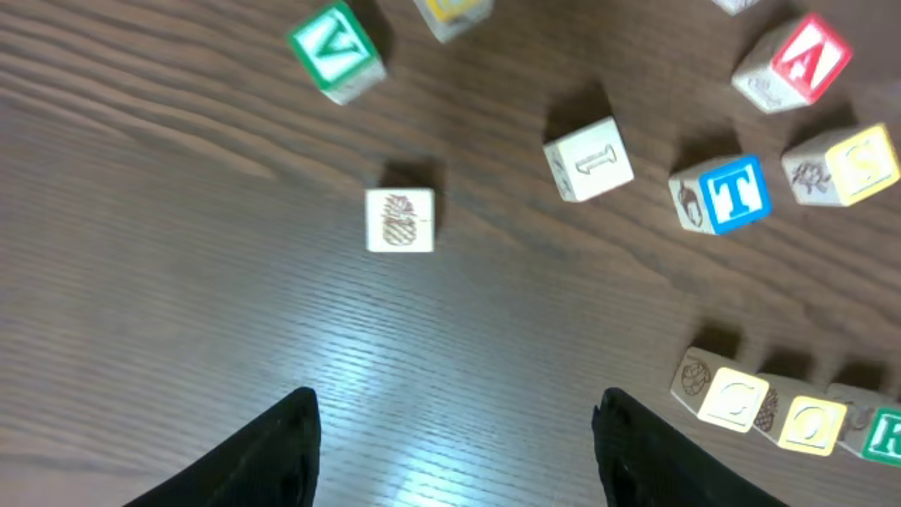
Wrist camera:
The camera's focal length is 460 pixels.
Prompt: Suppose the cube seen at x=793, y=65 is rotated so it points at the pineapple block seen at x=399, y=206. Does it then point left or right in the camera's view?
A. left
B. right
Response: A. left

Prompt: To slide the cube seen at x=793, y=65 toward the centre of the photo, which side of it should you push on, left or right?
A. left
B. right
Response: B. right

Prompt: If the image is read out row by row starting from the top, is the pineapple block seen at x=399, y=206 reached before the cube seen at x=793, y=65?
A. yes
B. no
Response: B. no

